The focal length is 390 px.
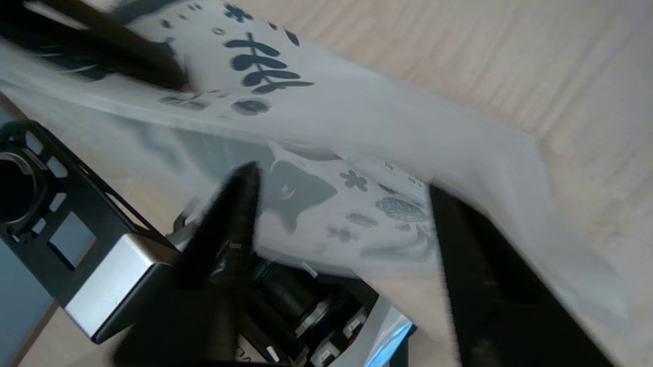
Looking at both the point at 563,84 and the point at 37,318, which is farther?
the point at 37,318

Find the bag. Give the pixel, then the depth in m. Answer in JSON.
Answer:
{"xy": [348, 114], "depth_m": 0.224}

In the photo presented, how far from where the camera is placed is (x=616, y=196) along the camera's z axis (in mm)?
194

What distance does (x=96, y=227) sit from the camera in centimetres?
47.5

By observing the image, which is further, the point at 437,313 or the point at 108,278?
the point at 108,278

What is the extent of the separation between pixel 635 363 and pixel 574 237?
0.07 metres

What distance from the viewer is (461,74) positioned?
0.21 metres

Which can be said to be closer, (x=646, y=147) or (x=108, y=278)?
(x=646, y=147)

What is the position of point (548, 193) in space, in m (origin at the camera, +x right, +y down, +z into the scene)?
(0.115, 0.005, 0.203)

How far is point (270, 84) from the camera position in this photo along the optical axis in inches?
9.36

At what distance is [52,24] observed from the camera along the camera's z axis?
0.15m

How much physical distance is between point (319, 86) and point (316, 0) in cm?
5.4

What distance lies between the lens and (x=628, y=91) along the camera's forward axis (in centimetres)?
19.3

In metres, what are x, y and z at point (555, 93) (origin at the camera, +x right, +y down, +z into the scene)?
(0.118, -0.046, 0.202)

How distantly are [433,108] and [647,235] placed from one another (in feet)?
0.40

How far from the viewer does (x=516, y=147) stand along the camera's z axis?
207 mm

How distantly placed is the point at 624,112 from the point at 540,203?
59mm

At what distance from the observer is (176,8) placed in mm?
262
